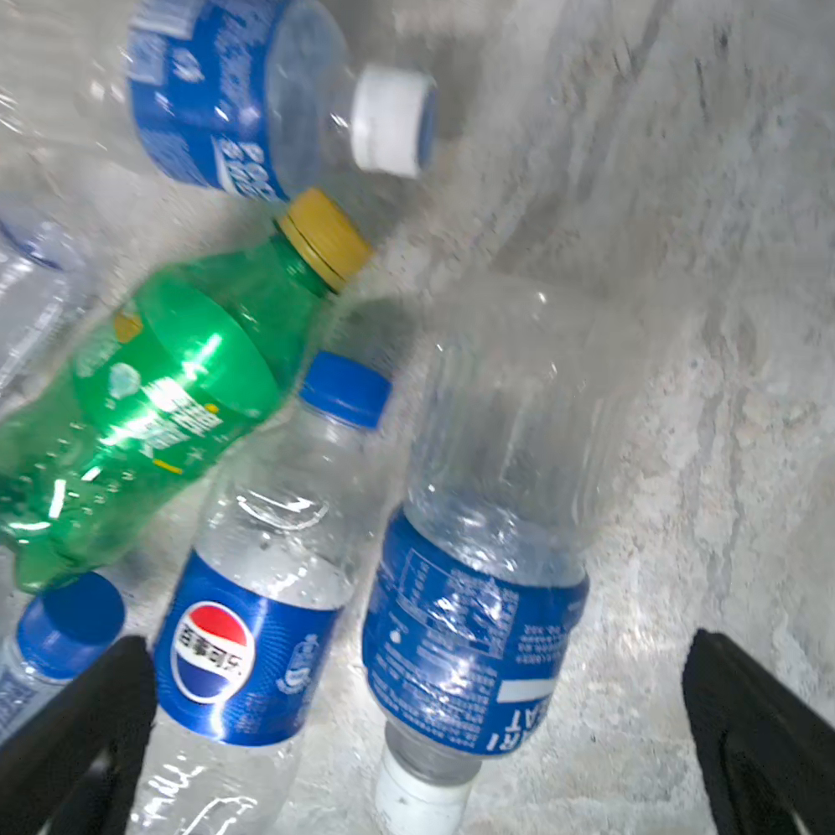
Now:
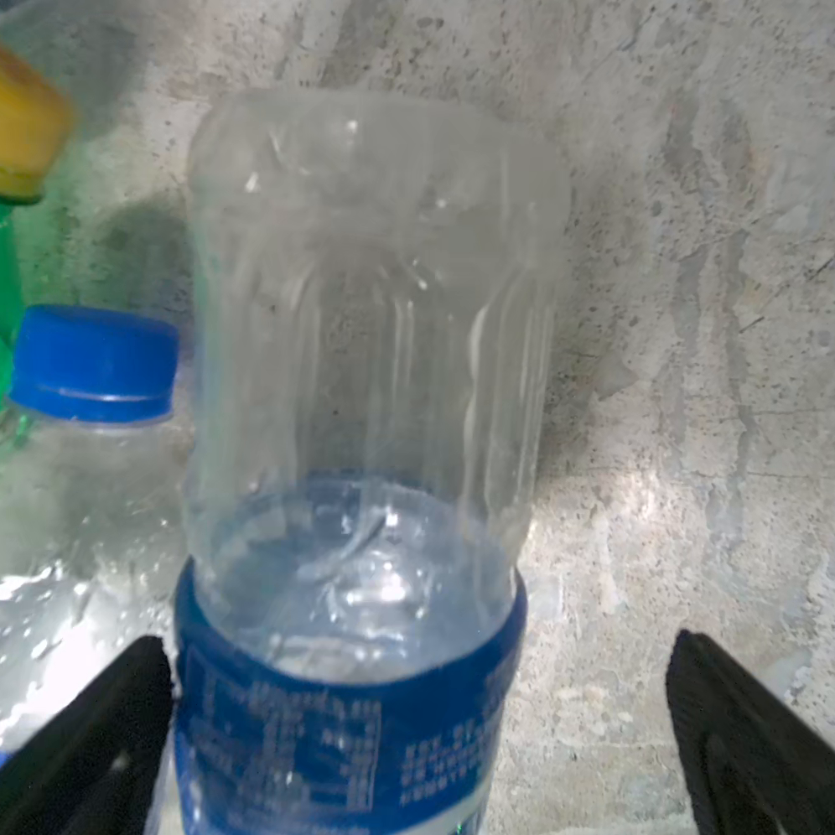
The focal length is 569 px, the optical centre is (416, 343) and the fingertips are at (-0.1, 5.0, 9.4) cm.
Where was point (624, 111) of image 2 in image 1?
[680, 304]
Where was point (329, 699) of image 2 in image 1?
[492, 585]
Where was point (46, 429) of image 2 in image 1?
[315, 420]
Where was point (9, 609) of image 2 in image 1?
[296, 516]
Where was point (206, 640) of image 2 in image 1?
[420, 545]
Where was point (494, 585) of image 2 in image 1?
[577, 558]
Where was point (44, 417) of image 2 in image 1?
[315, 413]
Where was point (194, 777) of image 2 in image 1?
[395, 629]
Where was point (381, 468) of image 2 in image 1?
[527, 476]
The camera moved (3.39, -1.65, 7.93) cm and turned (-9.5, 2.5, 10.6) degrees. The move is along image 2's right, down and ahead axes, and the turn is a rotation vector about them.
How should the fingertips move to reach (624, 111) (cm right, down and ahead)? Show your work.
Match in image 1: (680, 304)
Lens distortion: small, but non-square pixels can throw off triangulation
Depth by eye: about 12.1 cm
Right of the camera: about 4.4 cm
Down from the camera: about -4.6 cm
Offset = (right, down, depth) - fingertips = (4.4, -4.6, 12.1) - (-0.1, 5.0, 9.4) = (4.5, -9.6, 2.7) cm
Would closing now pinch that exact spot? no
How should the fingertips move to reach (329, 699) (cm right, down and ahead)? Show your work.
Match in image 1: (492, 585)
Lens distortion: small
With the camera's turn undone = (492, 585) rotated by (9.5, -2.5, -10.6) degrees = (496, 465)
Parallax in y = 465 - 699 = -234 px
Pixels from centre = 465 - 343 = 122 px
Depth = (focal length * move down - pixels from centre * move ahead) / parallax = (569 * (-1.65) - 122 * 7.93) / (-234) = (-938.85 - 967.46) / (-234) = -1906.31 / (-234) = 8.1 cm
Right of the camera: about -1.3 cm
Down from the camera: about 4.8 cm
Offset = (right, down, depth) - fingertips = (-1.3, 4.8, 8.1) - (-0.1, 5.0, 9.4) = (-1.2, -0.2, -1.3) cm
Would closing now pinch that exact spot? yes
